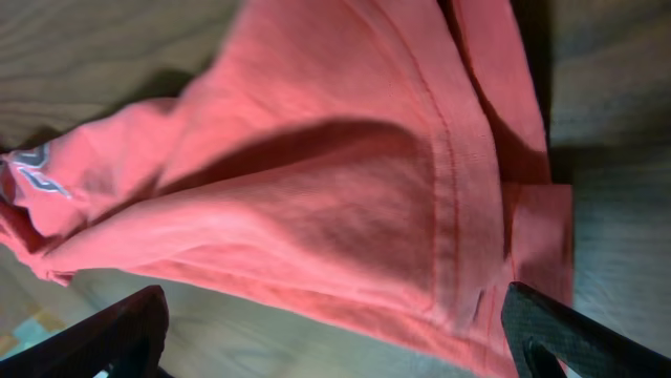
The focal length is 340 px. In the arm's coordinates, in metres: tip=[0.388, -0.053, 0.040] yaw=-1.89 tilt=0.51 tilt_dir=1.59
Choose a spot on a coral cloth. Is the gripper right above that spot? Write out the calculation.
Coral cloth: at (327, 189)
Spot straight below the gripper: (366, 256)
Error right in the image ~ -0.018 m
Error up in the image ~ 0.017 m
Image right, in the arm's axes = (cos(yaw), sin(yaw)) = (cos(-1.89), sin(-1.89)) = (-0.314, -0.949)
Image up, in the arm's axes = (-sin(yaw), cos(yaw)) = (0.949, -0.314)
Move = error right * image right + error up * image up = -0.018 * (-0.314, -0.949) + 0.017 * (0.949, -0.314) = (0.022, 0.012) m
Goal = tip + move = (0.388, -0.053) + (0.022, 0.012) = (0.410, -0.041) m
Distance to move = sqrt(0.022**2 + 0.012**2) = 0.025 m
Lined up (within 0.02 m)? 0.025 >= 0.02, so no
